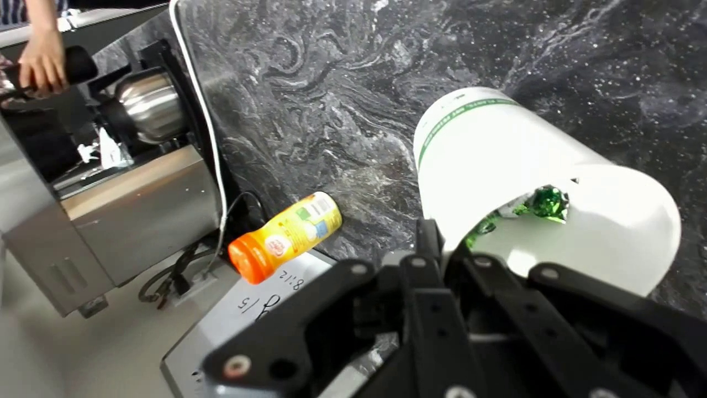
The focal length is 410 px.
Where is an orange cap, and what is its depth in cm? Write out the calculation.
Pixel: (251, 258)
Edge pixels: (237, 238), (260, 282)
Size in the image = sqrt((260 - 237)^2 + (282 - 238)^2) = 50 px
True size: about 6.9 cm
Depth = focal length * true size / size in the image = 410 * 6.9 / 50 = 56.6 cm
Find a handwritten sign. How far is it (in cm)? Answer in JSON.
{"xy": [248, 309], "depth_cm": 71.7}
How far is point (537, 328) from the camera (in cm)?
9.0
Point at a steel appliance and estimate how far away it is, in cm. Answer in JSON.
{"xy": [138, 215], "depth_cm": 81.6}
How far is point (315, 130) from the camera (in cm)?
57.8
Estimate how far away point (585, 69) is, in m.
0.28
